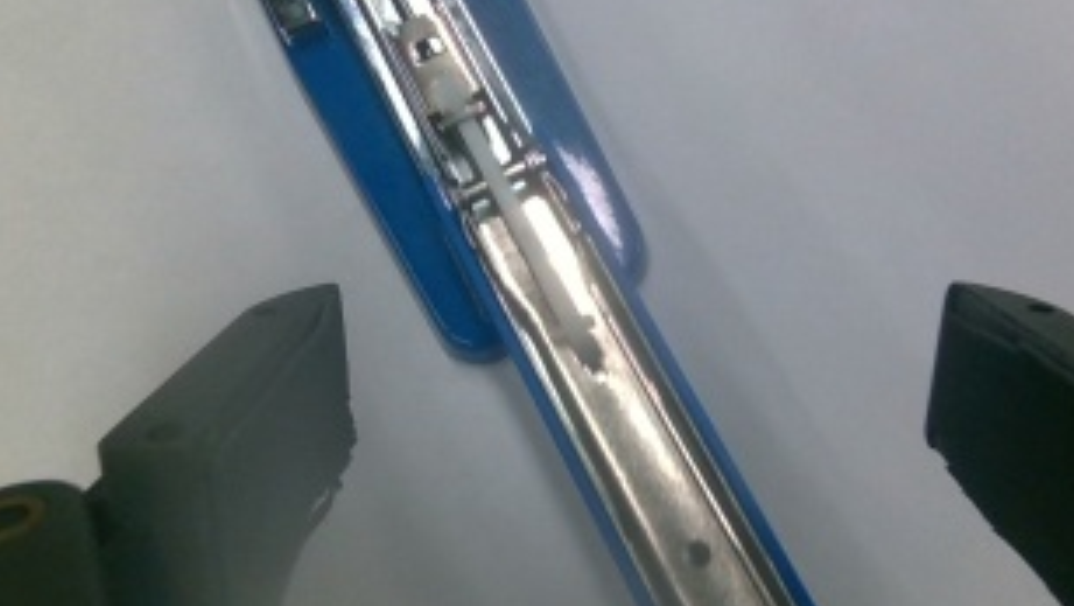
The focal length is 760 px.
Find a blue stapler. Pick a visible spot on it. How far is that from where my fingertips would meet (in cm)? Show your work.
Where the fingertips would meet: pixel (629, 320), depth ≈ 11.2 cm
Blue stapler: pixel (414, 40), depth ≈ 15.5 cm
Forward = object depth - fingertip depth = 15.5 - 11.2 = 4.3 cm
Right of the fingertips ≈ -4.0 cm
Down from the fingertips ≈ -5.5 cm
Total distance = √(forward² + right² + down²) = √(4.3² + (-4.0)² + (-5.5)²) = 8.0 cm
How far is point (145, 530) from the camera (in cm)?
6.5
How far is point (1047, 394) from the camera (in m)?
0.077
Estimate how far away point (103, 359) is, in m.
0.166
